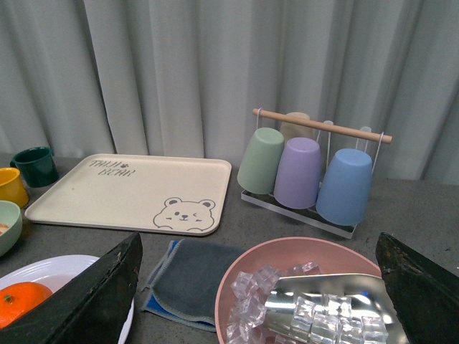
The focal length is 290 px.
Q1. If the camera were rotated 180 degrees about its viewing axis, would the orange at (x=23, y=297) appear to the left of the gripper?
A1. No

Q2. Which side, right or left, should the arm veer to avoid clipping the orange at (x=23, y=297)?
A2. Right

